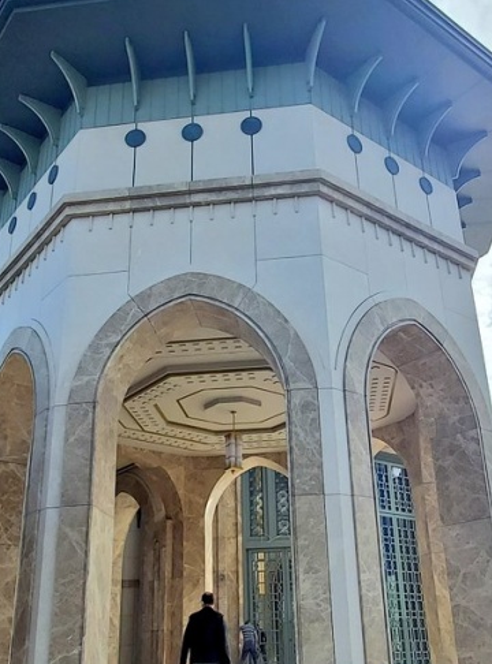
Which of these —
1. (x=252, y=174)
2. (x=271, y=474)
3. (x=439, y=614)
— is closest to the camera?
(x=252, y=174)

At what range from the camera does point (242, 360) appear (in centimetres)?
1002

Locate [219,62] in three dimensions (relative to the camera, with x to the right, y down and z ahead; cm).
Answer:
(-32, -319, 845)

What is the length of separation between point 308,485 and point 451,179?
5.54 metres

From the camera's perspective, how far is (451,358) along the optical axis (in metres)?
8.25

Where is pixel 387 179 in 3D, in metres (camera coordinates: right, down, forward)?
(1.70, -1.82, 8.59)

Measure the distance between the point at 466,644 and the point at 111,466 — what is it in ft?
14.1

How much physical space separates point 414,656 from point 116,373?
11582 millimetres

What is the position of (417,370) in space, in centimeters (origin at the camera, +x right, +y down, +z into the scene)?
(205, 48, 843)

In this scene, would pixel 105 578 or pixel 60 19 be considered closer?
pixel 105 578

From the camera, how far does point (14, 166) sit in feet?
32.6

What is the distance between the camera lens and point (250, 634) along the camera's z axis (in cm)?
1430

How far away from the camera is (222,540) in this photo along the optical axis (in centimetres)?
1628

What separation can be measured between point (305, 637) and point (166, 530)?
21.5 ft

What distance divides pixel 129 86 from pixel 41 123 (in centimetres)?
146

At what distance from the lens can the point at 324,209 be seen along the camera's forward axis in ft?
25.0

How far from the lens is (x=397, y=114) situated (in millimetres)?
8897

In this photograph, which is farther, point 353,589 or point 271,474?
point 271,474

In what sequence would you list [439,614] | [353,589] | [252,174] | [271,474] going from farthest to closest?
[271,474] → [439,614] → [252,174] → [353,589]

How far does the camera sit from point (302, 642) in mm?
5793

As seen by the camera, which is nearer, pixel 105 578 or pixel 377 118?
pixel 105 578

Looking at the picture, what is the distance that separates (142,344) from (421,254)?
3.61 m

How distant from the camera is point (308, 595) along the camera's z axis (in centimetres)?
591
